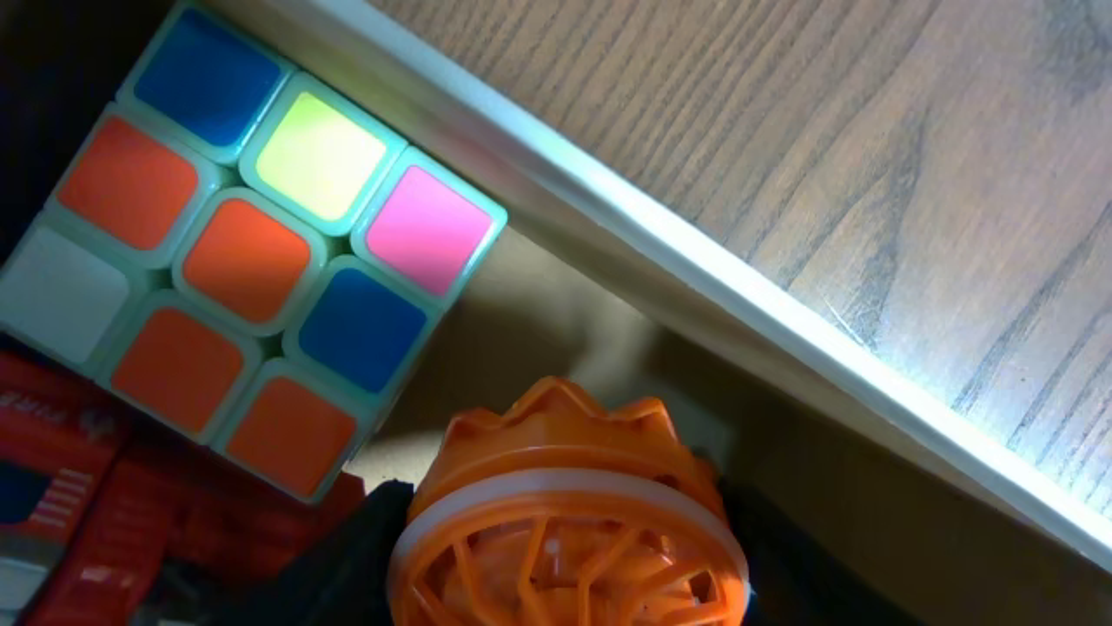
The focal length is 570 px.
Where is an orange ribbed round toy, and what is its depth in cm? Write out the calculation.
Position in the image: (565, 532)
Opposite edges: (414, 501), (720, 501)
Apparent size = 720 − 414 = 306 px
True size ≈ 4.2 cm
Depth = focal length × true size / apparent size = 570 × 4.2 / 306 = 7.8 cm
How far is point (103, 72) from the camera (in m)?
0.13
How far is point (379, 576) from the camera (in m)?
0.08
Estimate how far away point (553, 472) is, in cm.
7.0
